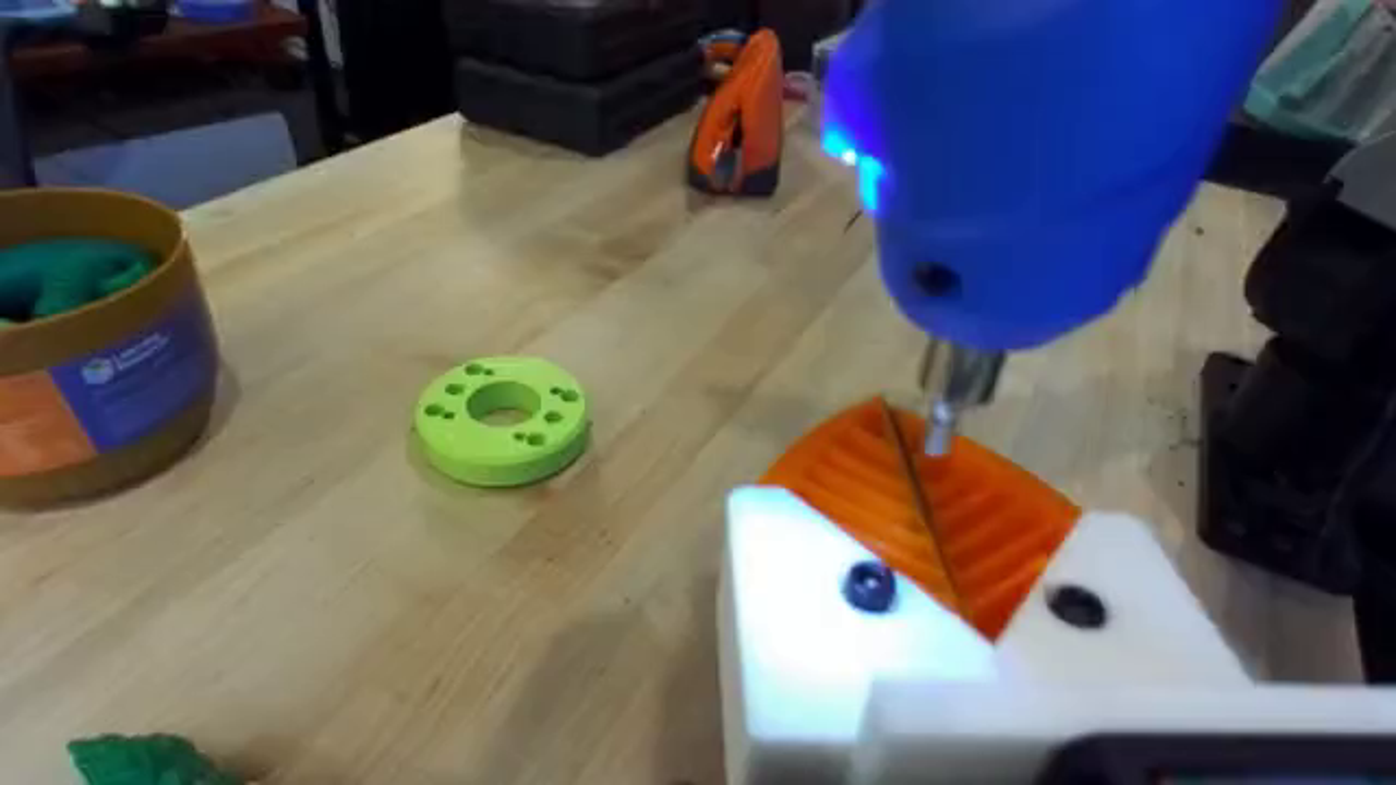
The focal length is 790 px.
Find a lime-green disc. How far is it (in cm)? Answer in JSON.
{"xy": [502, 421], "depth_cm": 43.0}
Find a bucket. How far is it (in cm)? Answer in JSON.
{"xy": [110, 367], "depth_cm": 33.4}
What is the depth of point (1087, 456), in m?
0.45
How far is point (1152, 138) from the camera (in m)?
0.09
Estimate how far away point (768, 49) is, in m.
0.71
